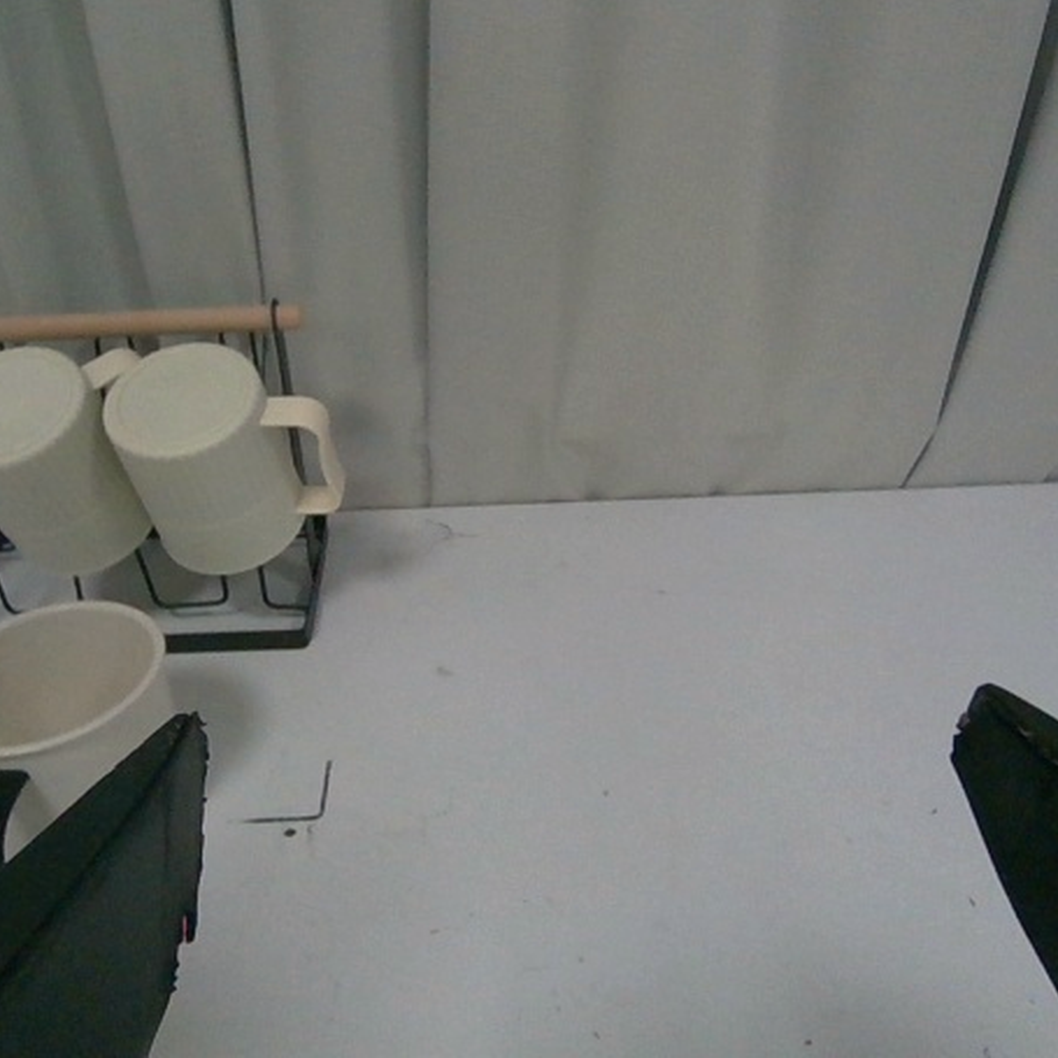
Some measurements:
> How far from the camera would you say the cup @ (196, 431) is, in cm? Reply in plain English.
The distance from the camera to the cup @ (196, 431) is 42.5 cm.
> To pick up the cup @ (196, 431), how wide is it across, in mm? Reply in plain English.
The true width of the cup @ (196, 431) is 96 mm.
